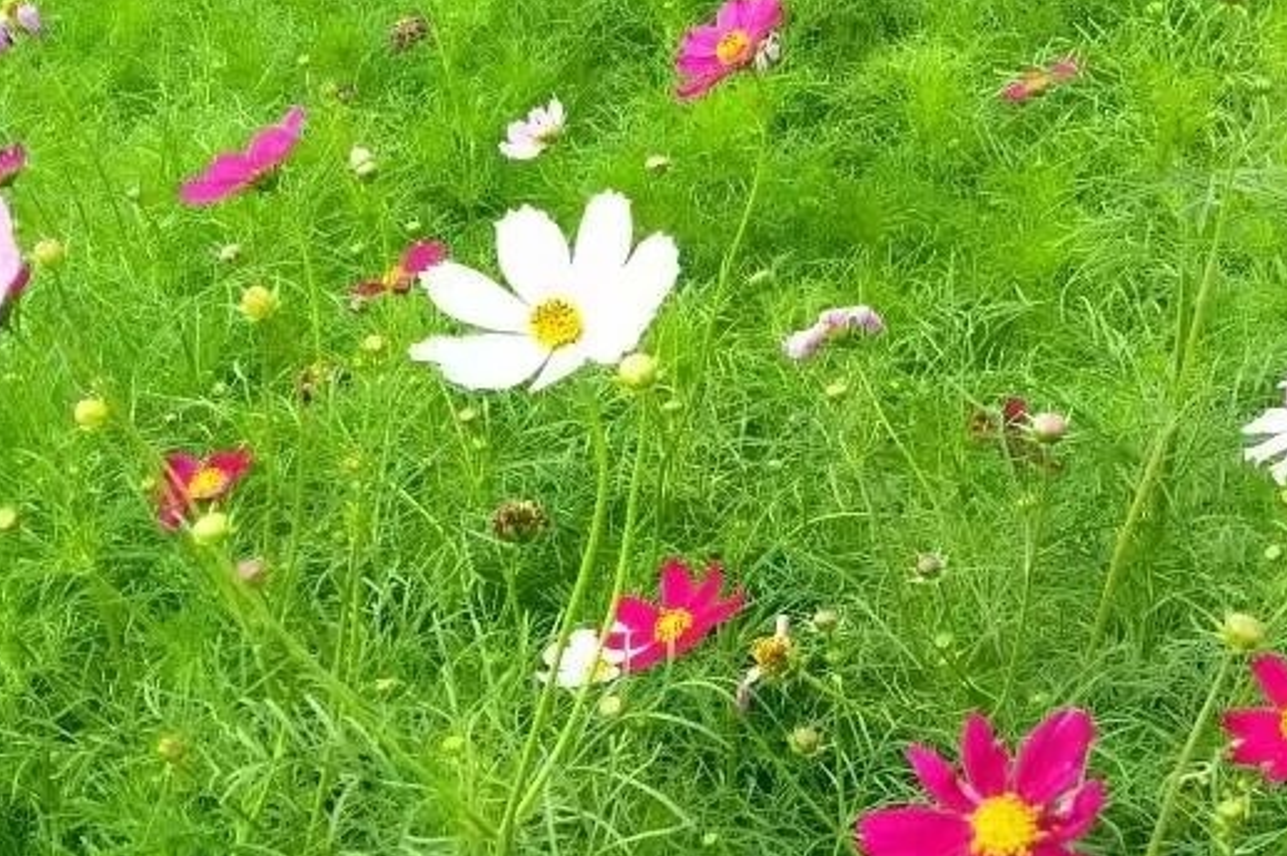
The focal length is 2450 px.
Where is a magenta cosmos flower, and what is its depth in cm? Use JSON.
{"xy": [1001, 844], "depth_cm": 62.4}
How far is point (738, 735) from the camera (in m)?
0.937
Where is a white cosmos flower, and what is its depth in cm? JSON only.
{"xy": [551, 299], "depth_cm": 70.4}
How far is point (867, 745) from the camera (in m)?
0.900
